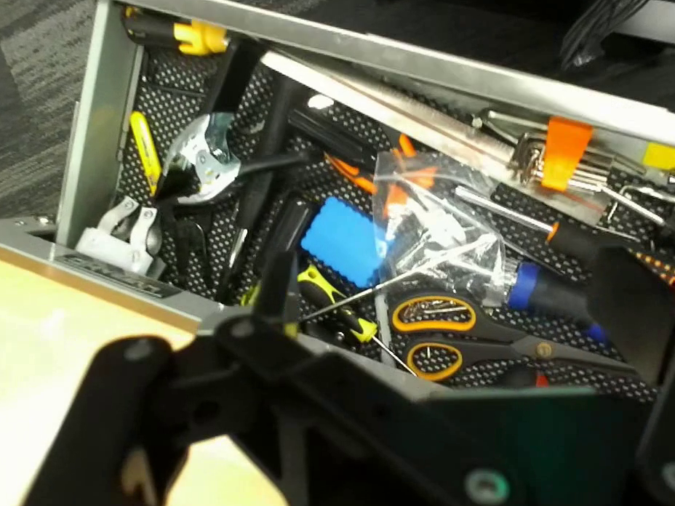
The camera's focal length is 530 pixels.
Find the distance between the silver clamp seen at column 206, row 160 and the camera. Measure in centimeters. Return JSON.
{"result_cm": 44.5}
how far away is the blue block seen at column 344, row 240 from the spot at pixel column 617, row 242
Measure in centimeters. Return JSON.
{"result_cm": 20.1}
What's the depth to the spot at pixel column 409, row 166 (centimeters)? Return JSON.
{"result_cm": 41.3}
